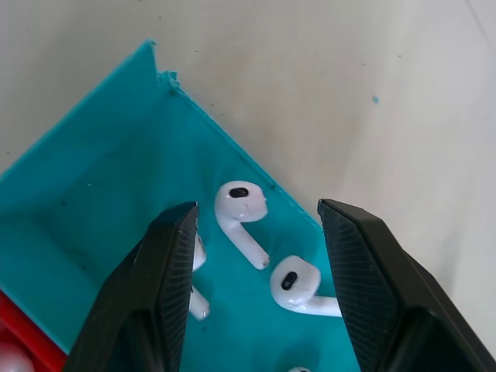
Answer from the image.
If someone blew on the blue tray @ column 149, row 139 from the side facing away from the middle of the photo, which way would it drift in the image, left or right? Right.
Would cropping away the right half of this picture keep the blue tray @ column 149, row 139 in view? Yes.
